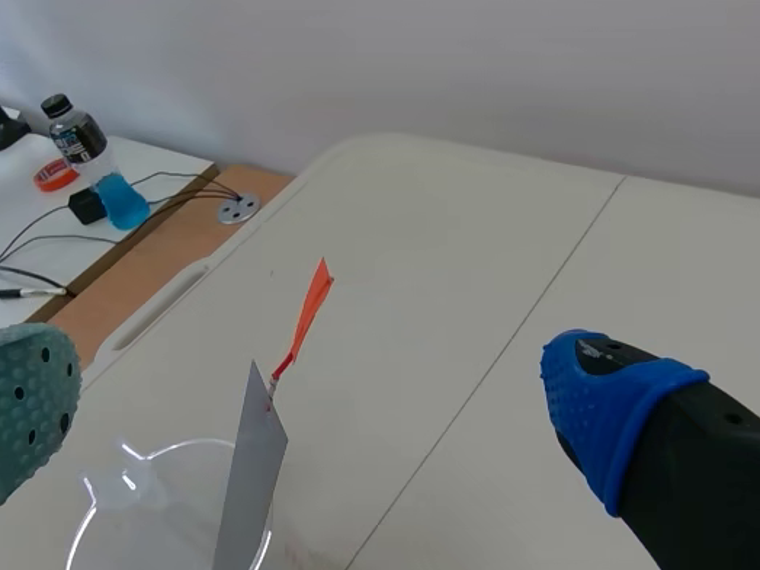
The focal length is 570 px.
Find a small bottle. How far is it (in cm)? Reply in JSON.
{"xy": [74, 131], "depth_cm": 84.7}
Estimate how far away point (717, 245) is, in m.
0.368
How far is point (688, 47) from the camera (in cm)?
46.7
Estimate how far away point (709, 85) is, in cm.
47.6
